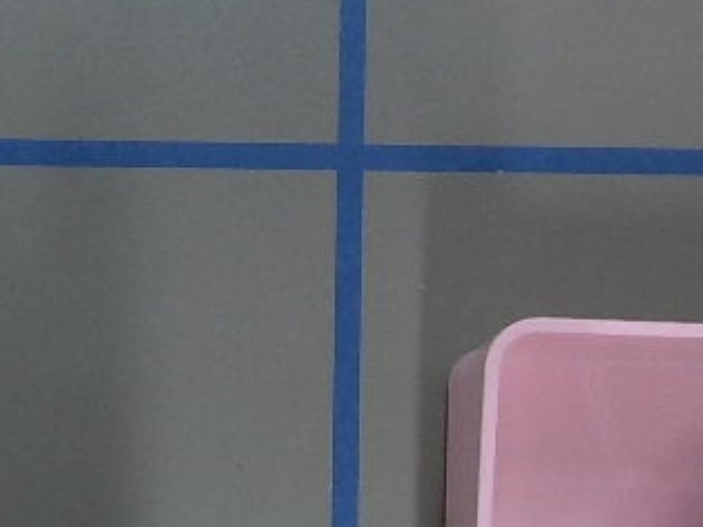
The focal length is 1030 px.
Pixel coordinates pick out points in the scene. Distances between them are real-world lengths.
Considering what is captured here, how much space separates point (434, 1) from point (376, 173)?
7.0 centimetres

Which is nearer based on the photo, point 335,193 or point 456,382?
point 456,382

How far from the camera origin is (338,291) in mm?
391

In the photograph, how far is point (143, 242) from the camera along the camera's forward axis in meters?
0.386

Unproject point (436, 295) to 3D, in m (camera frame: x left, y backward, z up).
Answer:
(-0.032, -0.394, -0.012)

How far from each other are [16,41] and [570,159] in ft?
0.706

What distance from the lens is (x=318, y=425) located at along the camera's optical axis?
38.6cm

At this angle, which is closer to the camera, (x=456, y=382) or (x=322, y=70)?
(x=456, y=382)

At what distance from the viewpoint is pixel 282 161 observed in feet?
1.290

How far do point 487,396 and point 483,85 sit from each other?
15.4 cm

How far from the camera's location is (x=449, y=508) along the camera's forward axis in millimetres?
375

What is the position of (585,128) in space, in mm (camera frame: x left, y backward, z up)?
(-88, -405, 51)

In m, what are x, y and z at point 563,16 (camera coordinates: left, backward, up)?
(-0.080, -0.408, 0.094)

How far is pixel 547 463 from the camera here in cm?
38.9

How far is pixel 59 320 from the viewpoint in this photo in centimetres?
38.0

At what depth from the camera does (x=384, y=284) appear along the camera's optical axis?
393 millimetres

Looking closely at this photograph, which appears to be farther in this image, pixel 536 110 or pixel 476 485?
pixel 536 110

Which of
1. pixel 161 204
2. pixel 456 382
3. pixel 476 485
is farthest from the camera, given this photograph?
pixel 161 204

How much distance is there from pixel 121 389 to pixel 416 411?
111 mm

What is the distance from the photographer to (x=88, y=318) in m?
0.381

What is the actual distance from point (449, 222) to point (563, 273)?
47 millimetres

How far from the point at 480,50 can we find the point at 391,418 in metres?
0.144

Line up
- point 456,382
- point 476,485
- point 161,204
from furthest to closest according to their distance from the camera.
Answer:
1. point 161,204
2. point 456,382
3. point 476,485
